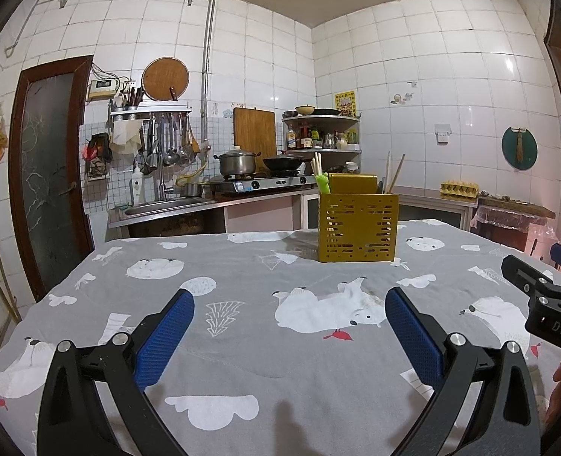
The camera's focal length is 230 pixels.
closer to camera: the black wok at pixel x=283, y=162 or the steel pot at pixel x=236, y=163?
The steel pot is the nearer one.

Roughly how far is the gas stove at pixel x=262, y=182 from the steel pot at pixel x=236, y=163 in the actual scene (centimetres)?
That's roughly 21 cm.

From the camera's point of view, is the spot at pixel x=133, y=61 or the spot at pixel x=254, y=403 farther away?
The spot at pixel x=133, y=61 is farther.

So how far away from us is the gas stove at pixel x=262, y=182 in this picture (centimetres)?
I'd say 144 cm.

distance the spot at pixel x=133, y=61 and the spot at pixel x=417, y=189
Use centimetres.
Roughly 240 cm in a straight line.

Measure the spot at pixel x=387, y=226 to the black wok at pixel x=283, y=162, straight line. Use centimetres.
Best guess: 137 cm.

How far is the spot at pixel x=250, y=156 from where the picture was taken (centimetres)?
Its depth is about 149 cm.

